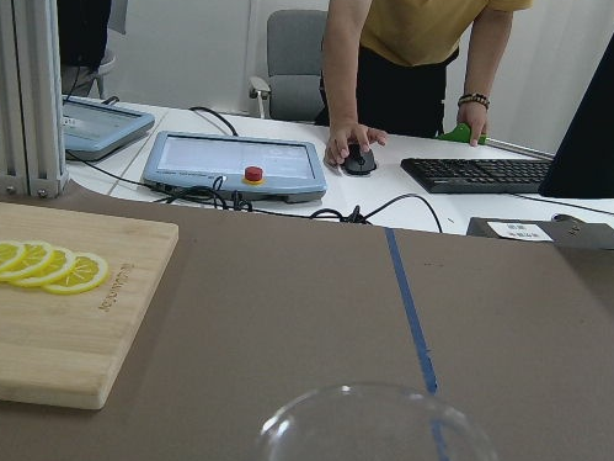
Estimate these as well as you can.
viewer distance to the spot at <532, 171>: 1174 millimeters
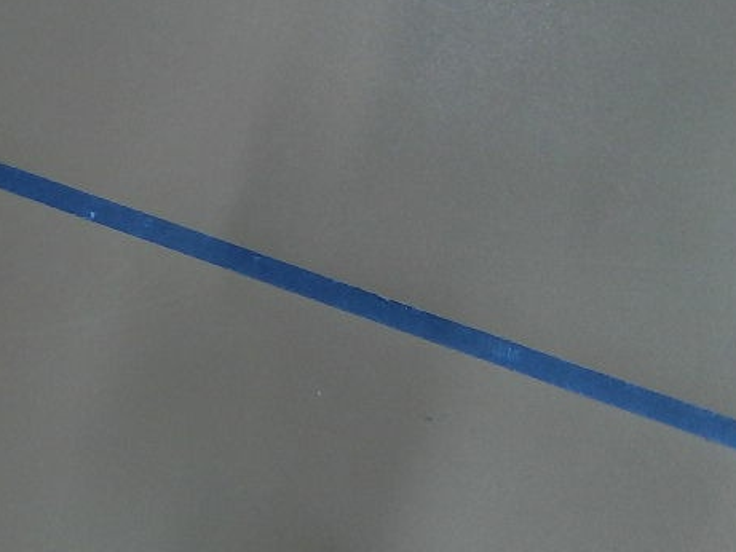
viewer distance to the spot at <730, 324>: 279 millimeters
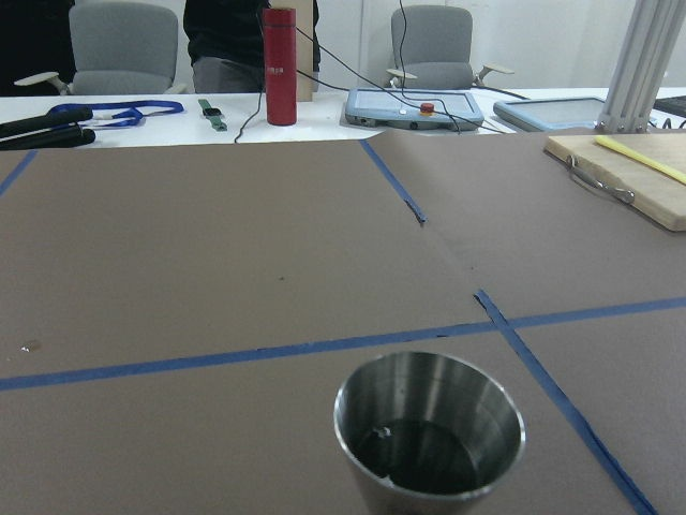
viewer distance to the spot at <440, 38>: 2311 millimeters
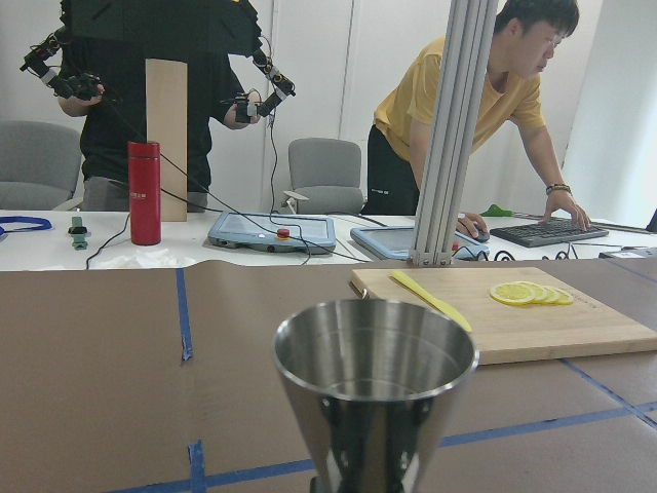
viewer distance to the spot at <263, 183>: 2607 millimeters
